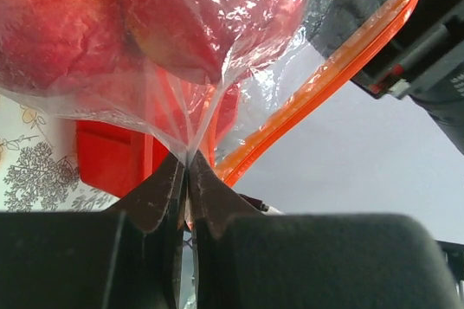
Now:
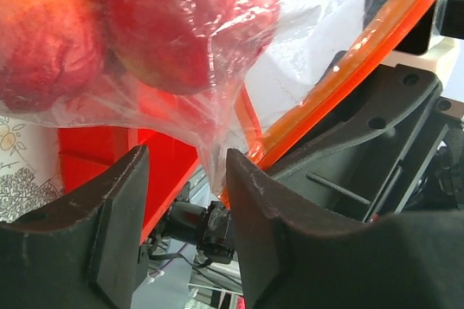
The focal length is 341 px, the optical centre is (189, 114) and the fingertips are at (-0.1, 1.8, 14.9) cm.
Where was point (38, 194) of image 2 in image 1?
[54, 169]
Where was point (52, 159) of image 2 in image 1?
[69, 137]
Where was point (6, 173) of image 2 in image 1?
[26, 146]
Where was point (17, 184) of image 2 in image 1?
[36, 158]
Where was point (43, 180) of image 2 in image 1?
[60, 156]
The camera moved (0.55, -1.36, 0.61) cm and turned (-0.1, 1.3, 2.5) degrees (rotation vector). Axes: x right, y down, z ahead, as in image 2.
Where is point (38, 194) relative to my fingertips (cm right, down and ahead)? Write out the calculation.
Same point in image 1: (54, 169)
Lens distortion: small
With the camera's turn undone = (54, 169) rotated by (0.1, -1.3, -2.5) degrees = (48, 175)
Shift in y = 175 − 194 = -19 px
Pixels from centre = 175 − 114 = 61 px
Depth = (focal length × move down − pixels from centre × move ahead) ÷ shift = (341 × (-1.36) − 61 × 0.61) ÷ (-19) = (-463.76 − 37.21) ÷ (-19) = -500.97 ÷ (-19) = 26.4 cm
Right of the camera = (x − centre x) × depth ÷ focal length = (38 − 189) × 26.4 ÷ 341 = -11.7 cm
Down from the camera = (y − centre y) × depth ÷ focal length = (194 − 114) × 26.4 ÷ 341 = 6.2 cm
From the fingertips = (right, down, depth) − fingertips = (-11.7, 6.2, 26.4) − (-0.1, 1.8, 14.9) = (-11.6, 4.4, 11.5) cm
Between the fingers? no
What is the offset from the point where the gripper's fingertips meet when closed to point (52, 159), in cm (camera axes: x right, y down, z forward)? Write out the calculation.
Same point in image 1: (69, 137)
Lens distortion: small
With the camera's turn undone = (69, 137) rotated by (0.1, -1.3, -2.5) degrees = (61, 142)
Shift in y = 142 − 159 = -17 px
Pixels from centre = 142 − 114 = 28 px
Depth = (focal length × move down − pixels from centre × move ahead) ÷ shift = (341 × (-1.36) − 28 × 0.61) ÷ (-17) = (-463.76 − 17.08) ÷ (-17) = -480.84 ÷ (-17) = 28.3 cm
Right of the camera = (x − centre x) × depth ÷ focal length = (52 − 189) × 28.3 ÷ 341 = -11.4 cm
Down from the camera = (y − centre y) × depth ÷ focal length = (159 − 114) × 28.3 ÷ 341 = 3.7 cm
From the fingertips = (right, down, depth) − fingertips = (-11.4, 3.7, 28.3) − (-0.1, 1.8, 14.9) = (-11.3, 1.9, 13.4) cm
Between the fingers? no
